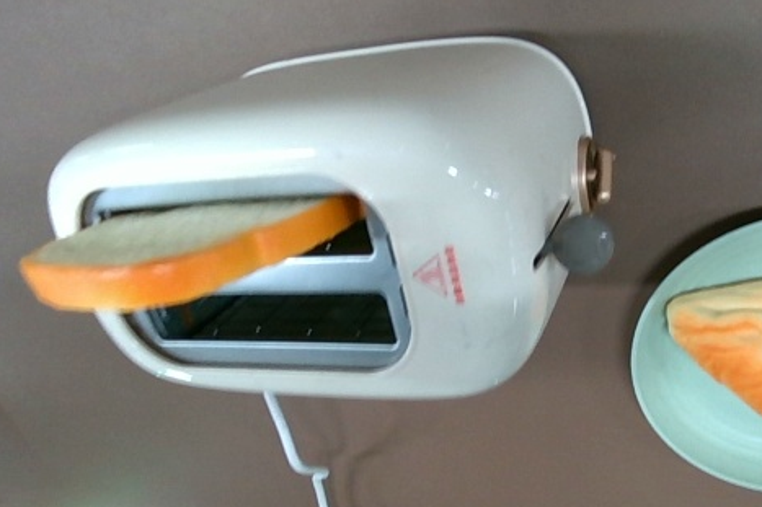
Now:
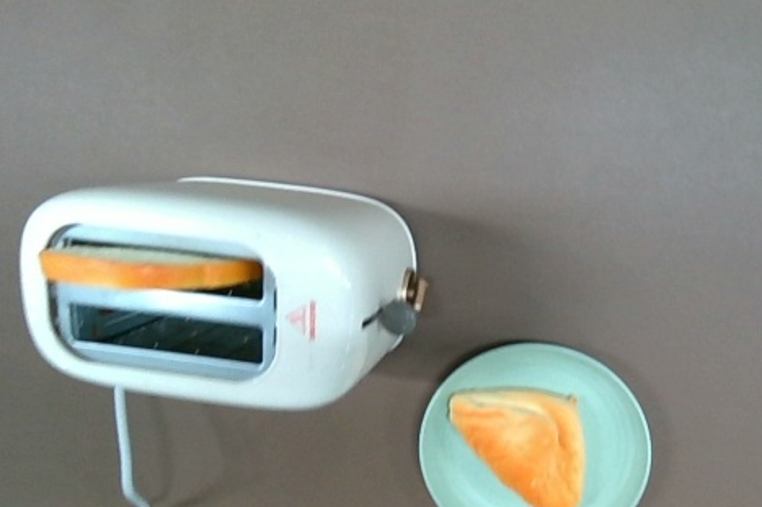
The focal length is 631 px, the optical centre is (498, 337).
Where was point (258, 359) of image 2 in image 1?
[390, 337]
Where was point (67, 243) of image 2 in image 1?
[106, 217]
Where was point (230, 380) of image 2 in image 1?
[360, 369]
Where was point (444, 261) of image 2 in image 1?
[633, 110]
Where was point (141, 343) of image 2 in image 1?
[239, 328]
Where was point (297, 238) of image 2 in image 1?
[400, 144]
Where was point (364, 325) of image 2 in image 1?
[535, 265]
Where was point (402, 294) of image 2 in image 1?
[579, 181]
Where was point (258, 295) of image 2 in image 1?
[366, 247]
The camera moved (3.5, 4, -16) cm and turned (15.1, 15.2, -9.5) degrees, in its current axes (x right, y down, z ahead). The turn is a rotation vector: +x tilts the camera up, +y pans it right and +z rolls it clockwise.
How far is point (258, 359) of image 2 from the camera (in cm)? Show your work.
Same point in image 1: (390, 337)
Lens distortion: small
With the camera's turn undone = (390, 337) rotated by (-15.1, -15.2, 9.5) degrees = (185, 479)
Disparity in y = 479 - 359 = 120 px
Pixels from centre = 479 - 337 = 142 px
Depth = (focal length * move down - pixels from centre * move ahead) / disparity = (631 * 4 - 142 * (-16)) / 120 = (2524 - (-2272)) / 120 = 4796 / 120 = 40.0 cm
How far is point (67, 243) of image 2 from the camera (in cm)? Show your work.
Same point in image 1: (106, 217)
Lens distortion: small
With the camera's turn undone = (106, 217) rotated by (-15.1, -15.2, 9.5) degrees = (-140, 286)
Disparity in x = -140 - 67 = -207 px
Pixels from centre = -140 - 498 = -638 px
Depth = (focal length * move right - pixels from centre * move ahead) / disparity = (631 * 3.5 - (-638) * (-16)) / (-207) = (2208.5 - 10208) / (-207) = -7999.5 / (-207) = 38.6 cm
